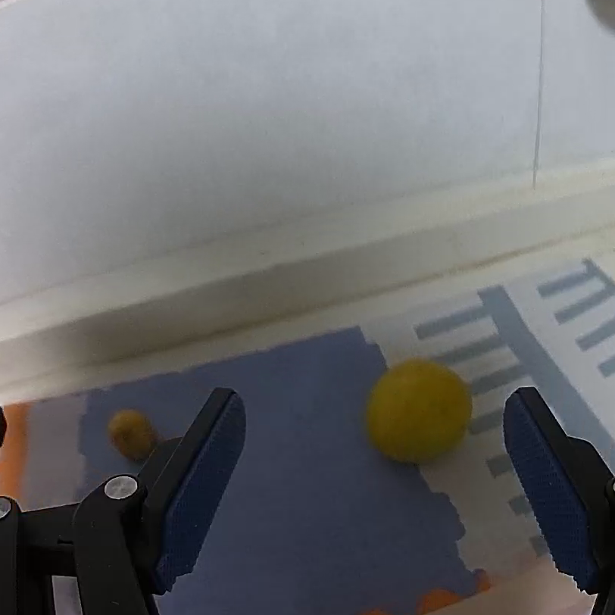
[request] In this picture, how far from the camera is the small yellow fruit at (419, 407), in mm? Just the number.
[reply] 199
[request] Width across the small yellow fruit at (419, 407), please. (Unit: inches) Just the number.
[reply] 1.8
